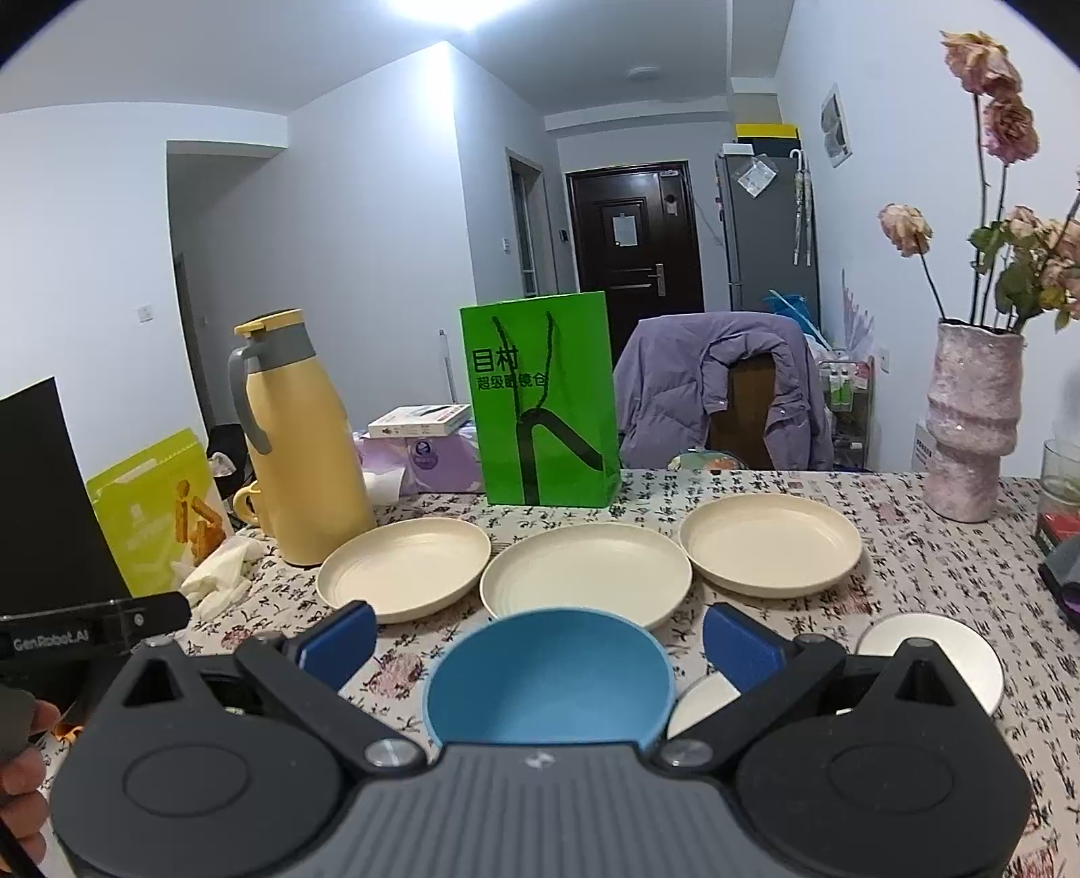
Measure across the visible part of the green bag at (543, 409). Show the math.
Actual size ~ 27.7 cm
Opposite edges: (532, 298), (553, 505)
Size in pixels = sqrt((553 - 532)**2 + (505 - 298)**2) = 208 px
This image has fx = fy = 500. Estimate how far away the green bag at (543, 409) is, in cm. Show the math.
Depth = focal length * actual size / size in pixels = 500 * 27.7 / 208 = 66.6 cm
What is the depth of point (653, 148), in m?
3.981
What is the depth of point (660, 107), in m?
3.557
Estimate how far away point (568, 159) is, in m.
4.284
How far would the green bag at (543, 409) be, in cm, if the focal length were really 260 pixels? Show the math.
Depth = focal length * actual size / size in pixels = 260 * 27.7 / 208 = 34.6 cm
